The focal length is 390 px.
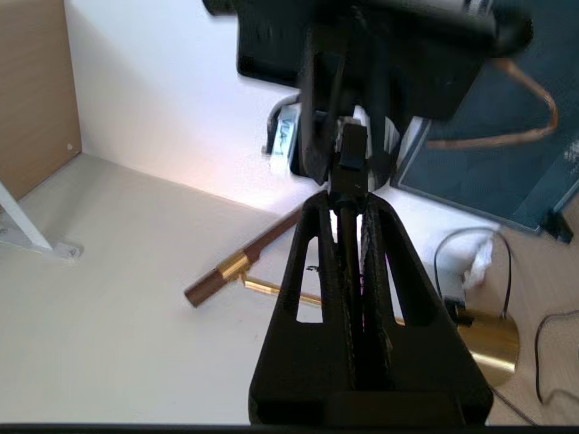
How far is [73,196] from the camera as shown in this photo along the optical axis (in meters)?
0.728

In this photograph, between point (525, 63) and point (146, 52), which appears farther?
point (146, 52)

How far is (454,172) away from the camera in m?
0.565

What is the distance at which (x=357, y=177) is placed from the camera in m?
0.118

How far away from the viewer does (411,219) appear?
746mm

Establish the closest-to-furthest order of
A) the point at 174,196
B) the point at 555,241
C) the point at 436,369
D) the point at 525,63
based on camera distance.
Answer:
the point at 436,369
the point at 525,63
the point at 555,241
the point at 174,196

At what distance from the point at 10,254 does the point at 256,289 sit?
377 millimetres

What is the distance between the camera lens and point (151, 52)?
2.172 ft

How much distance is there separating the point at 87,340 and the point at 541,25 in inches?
27.89

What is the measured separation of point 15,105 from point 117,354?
1.327 feet

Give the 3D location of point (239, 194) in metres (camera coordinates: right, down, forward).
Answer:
(-0.099, -0.045, 0.796)

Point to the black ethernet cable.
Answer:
(350, 253)

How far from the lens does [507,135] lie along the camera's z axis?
1.689 feet

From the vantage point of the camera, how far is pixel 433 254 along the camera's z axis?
79.0cm

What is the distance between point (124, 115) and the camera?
74.3 centimetres

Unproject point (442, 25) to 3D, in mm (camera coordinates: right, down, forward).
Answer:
(62, -78, 156)

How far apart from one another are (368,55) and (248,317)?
1.763 ft

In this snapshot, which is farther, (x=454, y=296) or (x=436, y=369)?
(x=454, y=296)
